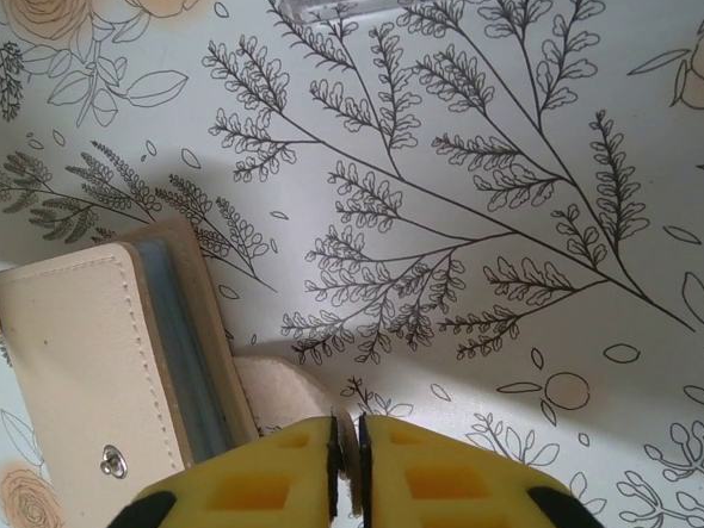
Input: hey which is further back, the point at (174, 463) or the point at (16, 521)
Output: The point at (16, 521)
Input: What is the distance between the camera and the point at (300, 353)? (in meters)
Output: 0.12 meters
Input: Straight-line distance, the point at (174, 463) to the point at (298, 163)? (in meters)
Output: 0.07 meters
